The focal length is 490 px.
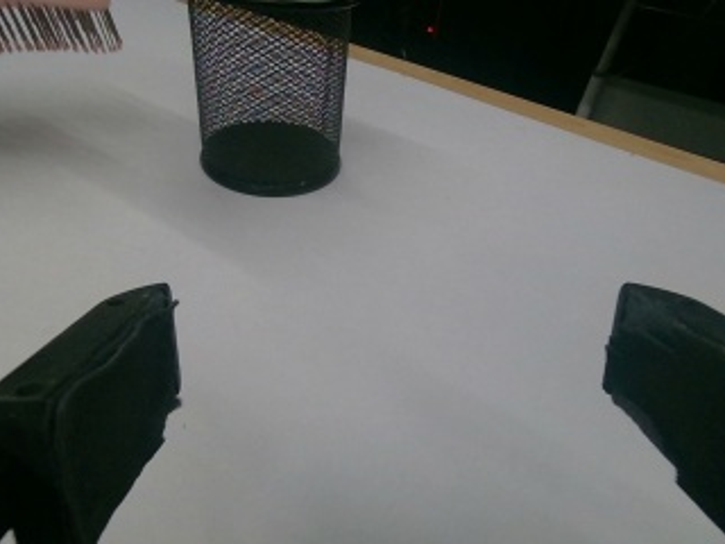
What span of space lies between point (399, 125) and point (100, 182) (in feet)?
0.670

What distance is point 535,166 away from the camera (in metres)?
0.335

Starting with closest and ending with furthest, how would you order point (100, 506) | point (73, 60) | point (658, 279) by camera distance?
point (100, 506)
point (658, 279)
point (73, 60)

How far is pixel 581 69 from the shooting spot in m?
1.524

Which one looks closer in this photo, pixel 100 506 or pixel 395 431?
pixel 100 506

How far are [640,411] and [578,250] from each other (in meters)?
0.196

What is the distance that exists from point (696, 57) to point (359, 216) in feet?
5.316

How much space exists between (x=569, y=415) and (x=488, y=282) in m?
0.073

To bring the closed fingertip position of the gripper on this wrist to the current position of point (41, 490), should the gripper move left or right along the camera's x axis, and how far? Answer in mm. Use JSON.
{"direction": "left", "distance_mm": 44}

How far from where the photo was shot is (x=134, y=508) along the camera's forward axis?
140 mm

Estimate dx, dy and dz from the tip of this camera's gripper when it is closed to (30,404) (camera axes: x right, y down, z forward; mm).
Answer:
(-43, 8, -59)

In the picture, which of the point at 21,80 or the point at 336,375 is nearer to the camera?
the point at 336,375

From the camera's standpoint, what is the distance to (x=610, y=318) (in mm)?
226

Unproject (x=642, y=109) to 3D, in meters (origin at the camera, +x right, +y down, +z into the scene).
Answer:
(0.856, -0.497, 1.522)

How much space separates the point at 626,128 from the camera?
1570 millimetres

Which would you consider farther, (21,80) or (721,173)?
(721,173)

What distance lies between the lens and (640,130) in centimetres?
155.3

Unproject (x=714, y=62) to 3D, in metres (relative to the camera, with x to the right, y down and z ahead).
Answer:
(1.000, -0.596, 1.416)

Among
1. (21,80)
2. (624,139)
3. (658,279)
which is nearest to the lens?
(658,279)

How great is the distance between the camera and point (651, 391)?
82 millimetres

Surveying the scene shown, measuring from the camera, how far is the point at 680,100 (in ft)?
4.831

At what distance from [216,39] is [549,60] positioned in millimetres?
1592

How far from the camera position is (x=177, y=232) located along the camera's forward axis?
0.236 metres

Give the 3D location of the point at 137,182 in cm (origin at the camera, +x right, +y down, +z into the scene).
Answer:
(-12.3, -4.9, 26.4)

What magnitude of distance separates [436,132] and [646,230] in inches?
5.99

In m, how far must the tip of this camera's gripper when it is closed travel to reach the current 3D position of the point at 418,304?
0.107

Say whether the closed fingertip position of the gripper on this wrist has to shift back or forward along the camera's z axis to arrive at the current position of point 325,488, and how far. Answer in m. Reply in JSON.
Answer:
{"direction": "forward", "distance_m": 0.039}
